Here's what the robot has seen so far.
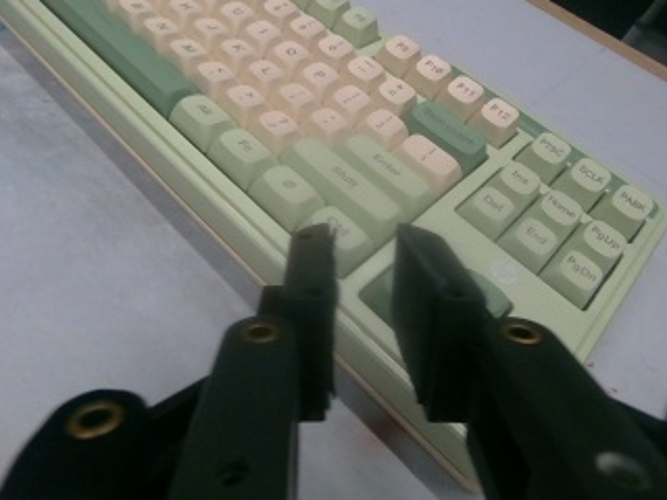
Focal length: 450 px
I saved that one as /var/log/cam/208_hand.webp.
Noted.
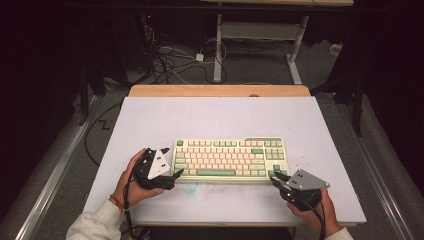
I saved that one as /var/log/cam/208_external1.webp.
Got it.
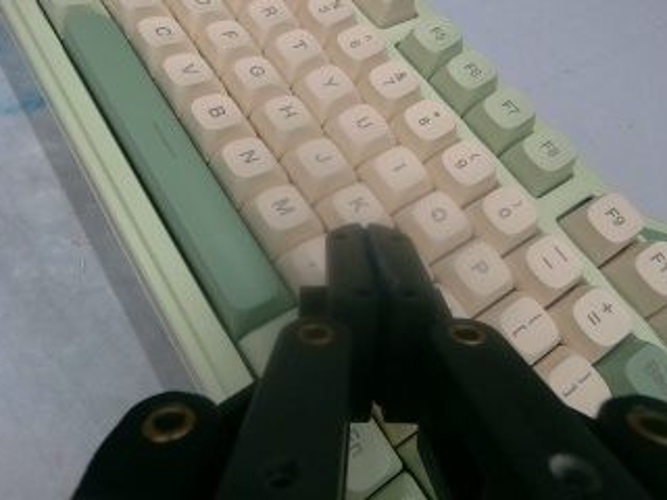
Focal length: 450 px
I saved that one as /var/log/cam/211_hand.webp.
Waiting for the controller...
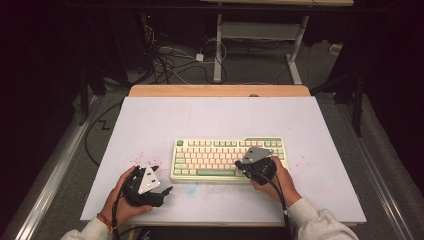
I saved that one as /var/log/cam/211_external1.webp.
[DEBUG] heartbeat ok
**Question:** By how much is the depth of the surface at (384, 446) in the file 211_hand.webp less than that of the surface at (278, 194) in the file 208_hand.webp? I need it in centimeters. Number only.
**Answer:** 6.5

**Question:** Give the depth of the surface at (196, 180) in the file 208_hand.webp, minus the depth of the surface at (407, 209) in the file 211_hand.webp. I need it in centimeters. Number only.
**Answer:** 2.9

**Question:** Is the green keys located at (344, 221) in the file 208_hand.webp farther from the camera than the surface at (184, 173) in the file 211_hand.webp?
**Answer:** Yes

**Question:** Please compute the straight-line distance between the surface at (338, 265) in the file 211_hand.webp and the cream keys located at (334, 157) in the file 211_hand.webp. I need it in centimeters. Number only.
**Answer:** 5.5

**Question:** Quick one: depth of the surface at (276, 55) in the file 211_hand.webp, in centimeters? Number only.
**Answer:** 15.2

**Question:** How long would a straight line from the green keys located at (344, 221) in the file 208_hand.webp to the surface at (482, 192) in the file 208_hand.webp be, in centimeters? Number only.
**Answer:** 5.9

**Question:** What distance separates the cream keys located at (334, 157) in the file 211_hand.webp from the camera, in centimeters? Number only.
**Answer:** 13.5

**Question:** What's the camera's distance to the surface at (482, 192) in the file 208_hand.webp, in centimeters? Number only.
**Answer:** 17.5

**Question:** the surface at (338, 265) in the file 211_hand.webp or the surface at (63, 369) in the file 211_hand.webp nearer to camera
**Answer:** surface at (338, 265) in the file 211_hand.webp

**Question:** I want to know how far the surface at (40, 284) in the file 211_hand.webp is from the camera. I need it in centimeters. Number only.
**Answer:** 12.9

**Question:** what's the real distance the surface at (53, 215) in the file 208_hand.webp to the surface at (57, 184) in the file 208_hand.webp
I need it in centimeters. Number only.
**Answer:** 1.6

